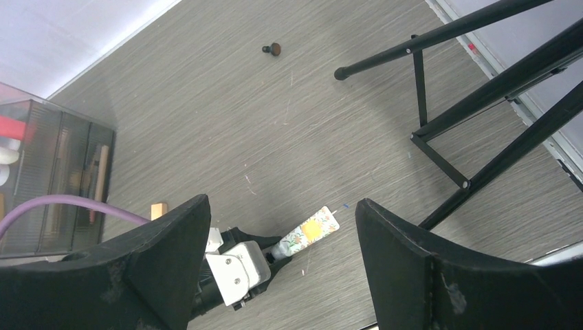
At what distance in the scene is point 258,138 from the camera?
1.647 ft

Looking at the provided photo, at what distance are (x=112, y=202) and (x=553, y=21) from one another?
721mm

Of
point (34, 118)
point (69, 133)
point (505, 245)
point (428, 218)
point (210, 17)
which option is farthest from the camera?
point (210, 17)

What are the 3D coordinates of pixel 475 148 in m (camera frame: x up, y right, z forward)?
(0.027, 0.249, 0.392)

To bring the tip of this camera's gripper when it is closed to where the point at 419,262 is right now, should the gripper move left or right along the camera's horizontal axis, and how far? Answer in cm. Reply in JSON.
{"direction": "right", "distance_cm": 3.8}

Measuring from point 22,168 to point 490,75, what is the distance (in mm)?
699

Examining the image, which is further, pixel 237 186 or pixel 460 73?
pixel 237 186

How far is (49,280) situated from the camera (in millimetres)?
49

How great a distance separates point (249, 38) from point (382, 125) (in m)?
0.298

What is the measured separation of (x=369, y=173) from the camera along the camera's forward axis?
16.95 inches

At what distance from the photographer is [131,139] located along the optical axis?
59.7cm

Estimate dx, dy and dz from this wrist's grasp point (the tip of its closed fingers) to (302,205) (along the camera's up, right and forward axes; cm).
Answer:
(-3.9, 2.5, 30.4)

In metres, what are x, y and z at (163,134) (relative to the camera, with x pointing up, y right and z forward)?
(0.066, -0.239, 0.572)

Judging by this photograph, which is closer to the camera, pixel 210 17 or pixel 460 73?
pixel 460 73

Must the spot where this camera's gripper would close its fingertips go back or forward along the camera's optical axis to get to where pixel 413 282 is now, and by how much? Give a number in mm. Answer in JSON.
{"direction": "back", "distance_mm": 67}

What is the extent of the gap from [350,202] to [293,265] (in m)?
0.124

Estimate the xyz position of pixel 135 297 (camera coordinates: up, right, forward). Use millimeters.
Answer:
(-33, -40, 77)

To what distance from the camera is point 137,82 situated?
626mm

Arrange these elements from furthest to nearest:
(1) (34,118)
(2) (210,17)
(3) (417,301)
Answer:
(2) (210,17)
(1) (34,118)
(3) (417,301)

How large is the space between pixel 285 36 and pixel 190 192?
32.2cm

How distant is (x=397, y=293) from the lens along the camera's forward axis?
9.4 centimetres

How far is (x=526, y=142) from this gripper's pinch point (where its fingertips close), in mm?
188

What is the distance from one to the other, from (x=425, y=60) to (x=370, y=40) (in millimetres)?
91

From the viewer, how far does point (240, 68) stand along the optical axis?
21.40 inches

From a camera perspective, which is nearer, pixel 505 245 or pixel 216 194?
pixel 505 245

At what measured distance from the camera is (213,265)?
28.4 centimetres

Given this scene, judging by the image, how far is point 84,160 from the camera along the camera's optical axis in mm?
548
